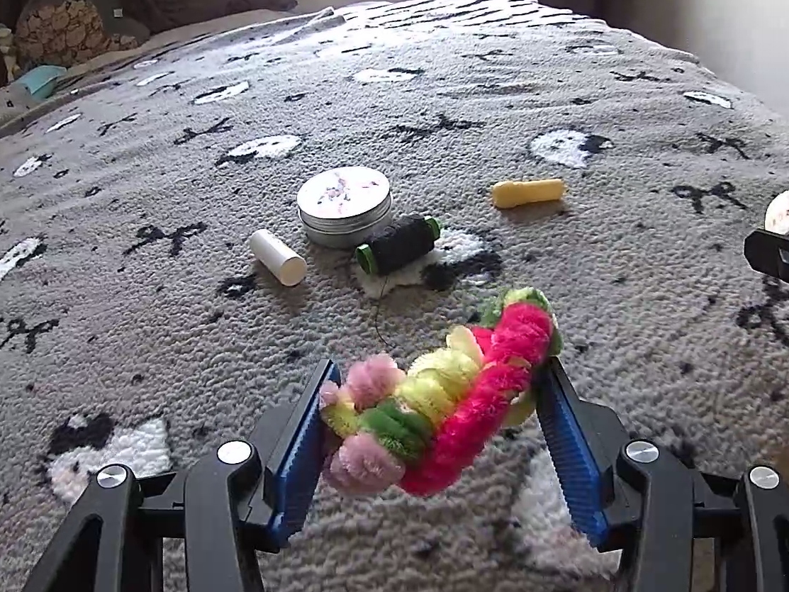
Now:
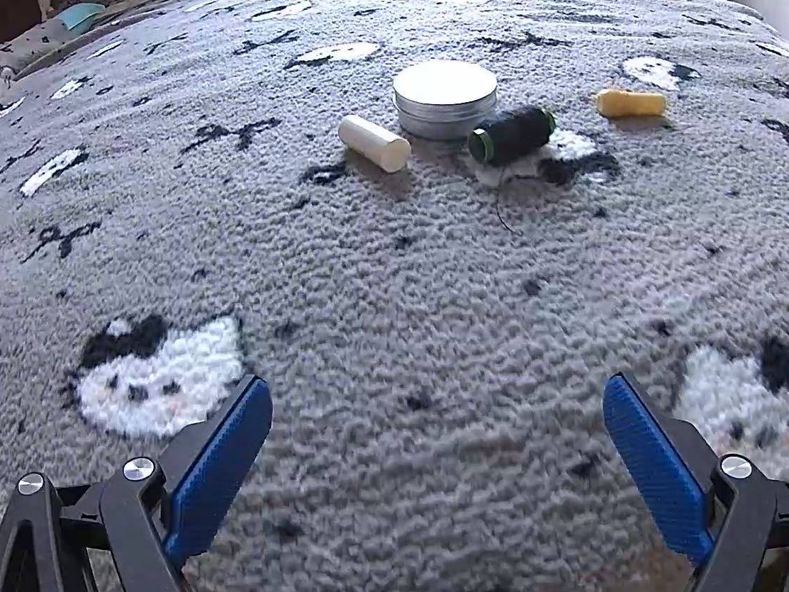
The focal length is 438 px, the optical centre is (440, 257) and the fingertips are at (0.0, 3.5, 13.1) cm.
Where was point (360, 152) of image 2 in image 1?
[266, 266]
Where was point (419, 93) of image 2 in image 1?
[317, 207]
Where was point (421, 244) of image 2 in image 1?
[308, 357]
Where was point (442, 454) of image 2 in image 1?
[313, 536]
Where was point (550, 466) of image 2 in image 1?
[398, 550]
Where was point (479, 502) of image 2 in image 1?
[341, 573]
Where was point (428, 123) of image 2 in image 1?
[326, 234]
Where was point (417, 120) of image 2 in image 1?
[317, 232]
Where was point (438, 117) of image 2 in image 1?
[333, 230]
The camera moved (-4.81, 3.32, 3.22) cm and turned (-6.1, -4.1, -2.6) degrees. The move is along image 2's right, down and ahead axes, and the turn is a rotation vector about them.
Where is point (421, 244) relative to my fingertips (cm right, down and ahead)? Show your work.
In image 1: (308, 357)
Lens distortion: too large to triangulate
Estimated depth ≈ 20.2 cm
Right of the camera = (x - centre x) × depth / focal length = (421 - 440) × 20.2 / 438 = -0.9 cm
Down from the camera = (y - centre y) × depth / focal length = (244 - 257) × 20.2 / 438 = -0.6 cm
Offset = (right, down, depth) - fingertips = (-0.9, -0.6, 20.2) - (0.0, 3.5, 13.1) = (-0.9, -4.1, 7.1) cm
Between the fingers? no
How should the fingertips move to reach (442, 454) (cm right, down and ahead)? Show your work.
In image 1: (313, 536)
Lens distortion: too large to triangulate
Estimated depth ≈ 13.6 cm
Right of the camera ≈ 0.1 cm
Down from the camera ≈ 6.6 cm
Offset = (right, down, depth) - fingertips = (0.1, 6.6, 13.6) - (0.0, 3.5, 13.1) = (0.1, 3.1, 0.5) cm
Between the fingers? no
